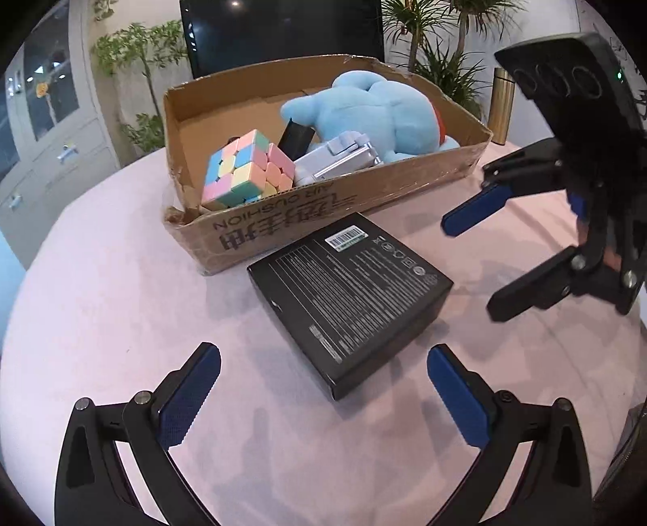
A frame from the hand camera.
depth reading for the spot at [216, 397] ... 138 mm
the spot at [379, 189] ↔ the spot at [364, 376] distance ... 166 mm
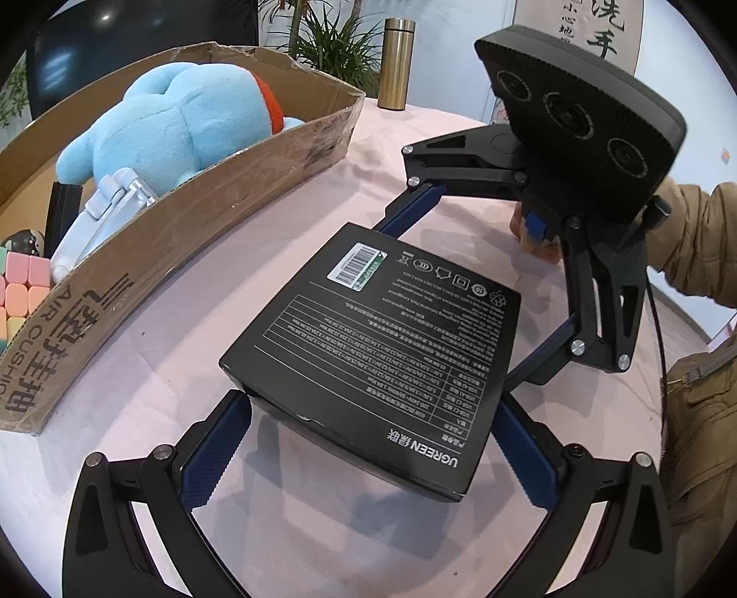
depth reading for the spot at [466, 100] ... 1345 mm
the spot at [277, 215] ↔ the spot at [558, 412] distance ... 259 mm
